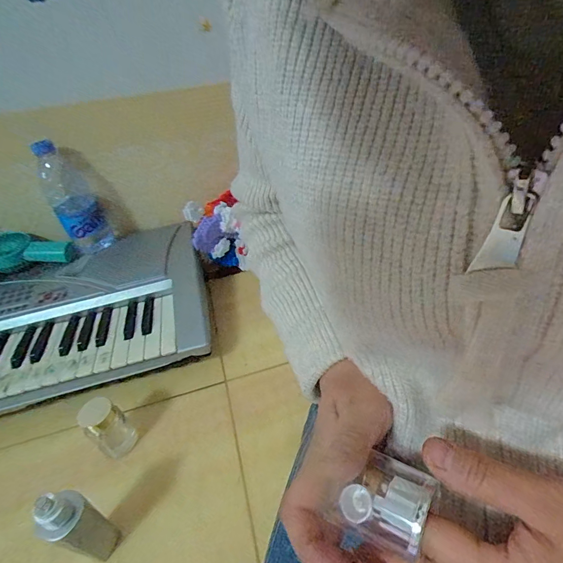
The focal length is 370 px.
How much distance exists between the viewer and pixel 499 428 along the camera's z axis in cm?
21.4

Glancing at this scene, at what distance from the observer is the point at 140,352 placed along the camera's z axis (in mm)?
522

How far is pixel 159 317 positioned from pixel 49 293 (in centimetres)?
21.0

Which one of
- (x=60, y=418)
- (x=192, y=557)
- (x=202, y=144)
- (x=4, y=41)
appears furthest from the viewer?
(x=202, y=144)

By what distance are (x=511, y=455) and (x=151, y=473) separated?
1.301 ft

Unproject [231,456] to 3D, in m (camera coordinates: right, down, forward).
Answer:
(-0.061, 0.215, 0.453)

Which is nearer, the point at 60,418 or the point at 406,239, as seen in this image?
the point at 406,239

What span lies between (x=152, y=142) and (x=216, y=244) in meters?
0.198

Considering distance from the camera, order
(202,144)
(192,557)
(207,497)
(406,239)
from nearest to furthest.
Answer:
(406,239), (192,557), (207,497), (202,144)

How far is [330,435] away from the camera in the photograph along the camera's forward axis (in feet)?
0.686

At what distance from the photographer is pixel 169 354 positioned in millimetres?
524

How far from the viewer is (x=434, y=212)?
0.122 meters

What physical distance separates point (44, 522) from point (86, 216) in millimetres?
490

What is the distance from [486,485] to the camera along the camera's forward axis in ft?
0.573

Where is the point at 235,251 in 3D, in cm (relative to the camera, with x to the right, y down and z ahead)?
(-8.8, -5.8, 71.3)

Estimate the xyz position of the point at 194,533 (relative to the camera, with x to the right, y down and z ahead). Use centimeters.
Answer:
(-9.3, 26.8, 39.3)

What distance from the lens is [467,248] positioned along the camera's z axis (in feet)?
0.374

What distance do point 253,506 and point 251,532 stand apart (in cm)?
2.5

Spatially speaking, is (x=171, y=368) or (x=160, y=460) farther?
(x=171, y=368)

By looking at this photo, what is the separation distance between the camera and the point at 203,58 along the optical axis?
1.899 ft

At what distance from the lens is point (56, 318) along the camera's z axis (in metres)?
0.589

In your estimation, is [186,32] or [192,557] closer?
[192,557]

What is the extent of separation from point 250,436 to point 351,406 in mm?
296
